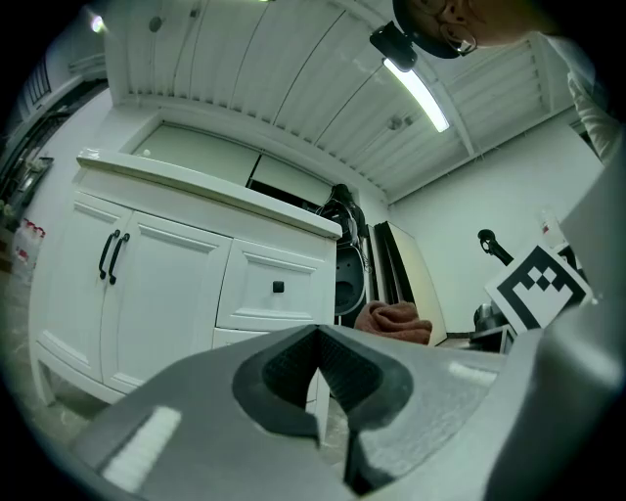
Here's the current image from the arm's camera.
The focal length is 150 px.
(1) Please tell me the depth of the surface at <322, 228> as seen from the camera.
Solution: The depth is 19.8 inches.
(2) Please tell me the depth of the surface at <292, 249> as seen from the camera.
Solution: The depth is 18.1 inches.
(3) Please tell me the depth of the cloth at pixel <397, 320> as seen from the camera.
Solution: The depth is 4.6 inches.
